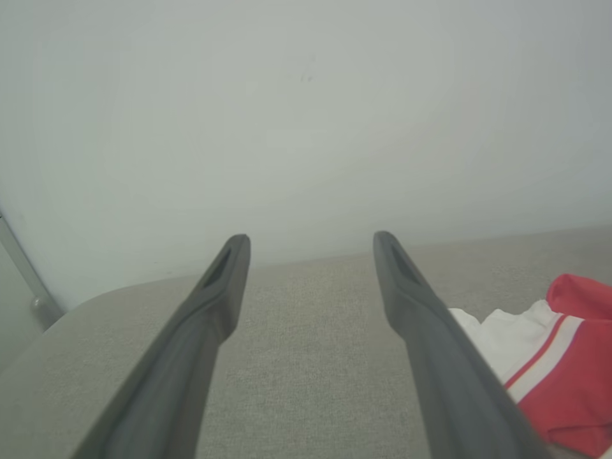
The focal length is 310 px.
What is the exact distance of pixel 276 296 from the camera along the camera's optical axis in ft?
1.317

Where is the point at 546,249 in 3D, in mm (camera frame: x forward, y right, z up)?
(399, 327, -28)

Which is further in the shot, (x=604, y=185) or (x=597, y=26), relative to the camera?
(x=604, y=185)

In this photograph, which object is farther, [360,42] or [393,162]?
[393,162]

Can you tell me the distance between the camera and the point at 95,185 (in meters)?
0.618

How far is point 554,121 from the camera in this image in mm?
532

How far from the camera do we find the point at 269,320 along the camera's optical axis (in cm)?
35.6

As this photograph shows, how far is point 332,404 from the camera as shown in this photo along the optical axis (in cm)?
25.2

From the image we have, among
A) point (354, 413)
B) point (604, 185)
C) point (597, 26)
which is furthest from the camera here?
point (604, 185)

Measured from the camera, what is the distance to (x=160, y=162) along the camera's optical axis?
0.593 m

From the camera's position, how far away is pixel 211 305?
80mm

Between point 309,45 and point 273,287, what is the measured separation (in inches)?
15.30

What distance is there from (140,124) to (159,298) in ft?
1.043

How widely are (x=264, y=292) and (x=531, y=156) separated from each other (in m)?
0.556

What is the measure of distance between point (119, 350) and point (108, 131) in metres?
0.407

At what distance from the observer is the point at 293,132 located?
0.560 meters

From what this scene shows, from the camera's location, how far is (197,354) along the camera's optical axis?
72mm

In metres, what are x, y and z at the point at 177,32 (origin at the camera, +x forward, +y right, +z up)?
(0.497, -0.207, 0.317)

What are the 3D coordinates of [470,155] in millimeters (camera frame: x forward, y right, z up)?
(565, 311, 140)

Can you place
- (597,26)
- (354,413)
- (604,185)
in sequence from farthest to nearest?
1. (604,185)
2. (597,26)
3. (354,413)

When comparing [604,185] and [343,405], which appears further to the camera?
[604,185]

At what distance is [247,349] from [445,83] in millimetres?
517

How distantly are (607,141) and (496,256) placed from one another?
41.4cm
